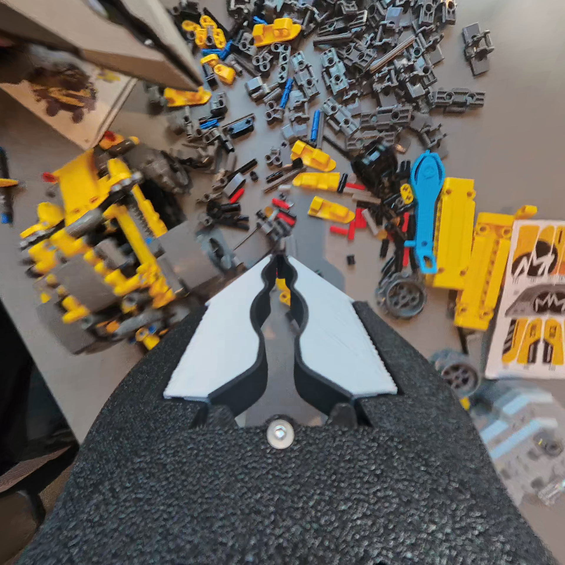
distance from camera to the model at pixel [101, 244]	5.3in.
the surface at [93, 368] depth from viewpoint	9.3in.
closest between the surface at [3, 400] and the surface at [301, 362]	The surface at [301, 362].
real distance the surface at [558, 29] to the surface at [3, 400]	27.4in.
